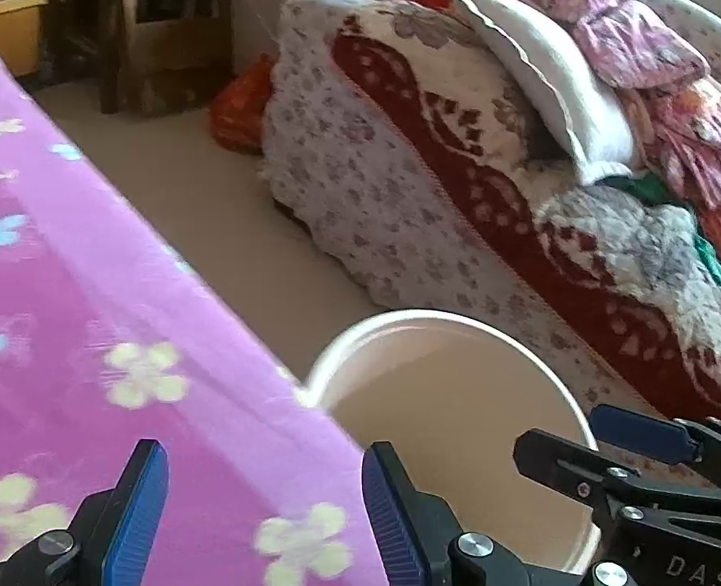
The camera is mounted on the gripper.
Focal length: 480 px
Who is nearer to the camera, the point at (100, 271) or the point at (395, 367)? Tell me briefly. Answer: the point at (100, 271)
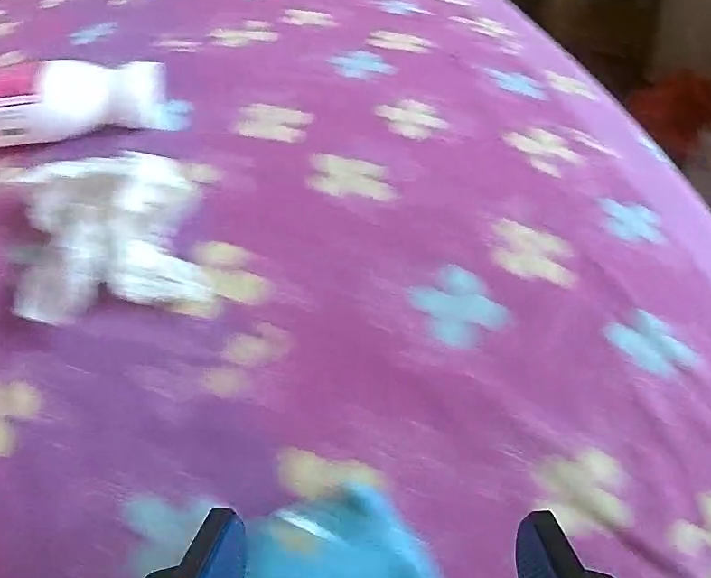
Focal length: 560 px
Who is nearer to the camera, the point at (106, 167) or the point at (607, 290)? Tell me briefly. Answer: the point at (106, 167)
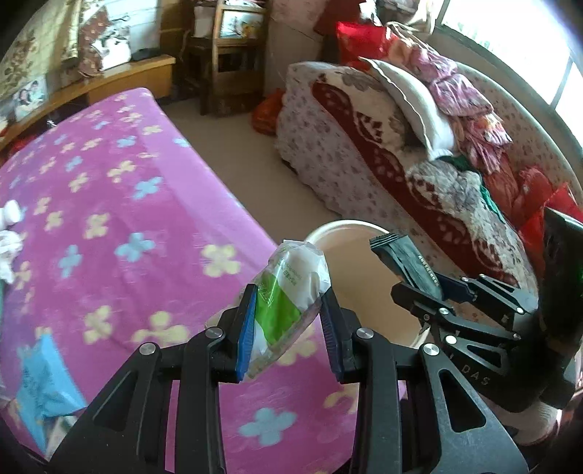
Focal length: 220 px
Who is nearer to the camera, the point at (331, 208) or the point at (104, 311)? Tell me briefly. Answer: the point at (104, 311)
